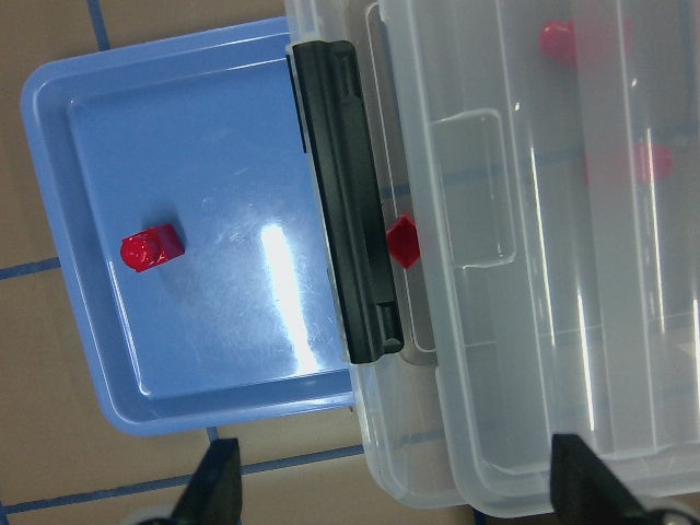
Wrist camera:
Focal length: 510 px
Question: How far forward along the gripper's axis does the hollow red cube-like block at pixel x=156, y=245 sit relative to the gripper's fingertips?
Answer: approximately 26.8cm

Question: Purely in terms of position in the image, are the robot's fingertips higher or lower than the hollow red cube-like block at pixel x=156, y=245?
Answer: lower

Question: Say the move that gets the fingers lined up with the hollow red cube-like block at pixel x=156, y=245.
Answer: left: 17.8cm, then up: 4.3cm

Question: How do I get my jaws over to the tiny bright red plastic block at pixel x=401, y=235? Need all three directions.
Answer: right: 2.4cm, then up: 5.3cm, then forward: 24.1cm

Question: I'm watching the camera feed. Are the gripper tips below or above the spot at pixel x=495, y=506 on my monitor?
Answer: above

